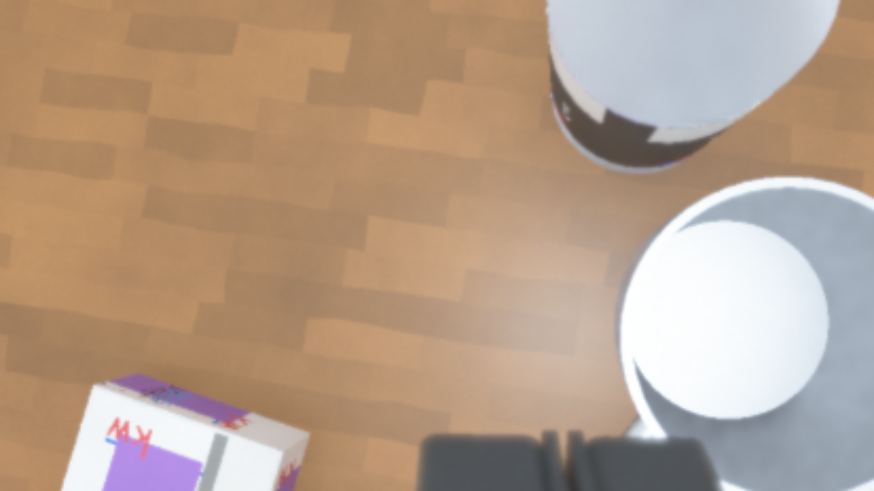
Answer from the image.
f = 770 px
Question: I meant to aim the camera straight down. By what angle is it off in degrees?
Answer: 9

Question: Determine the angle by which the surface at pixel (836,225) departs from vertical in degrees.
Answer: 3

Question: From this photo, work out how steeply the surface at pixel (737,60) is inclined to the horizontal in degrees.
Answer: 62

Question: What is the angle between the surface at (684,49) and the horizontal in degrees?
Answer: 62

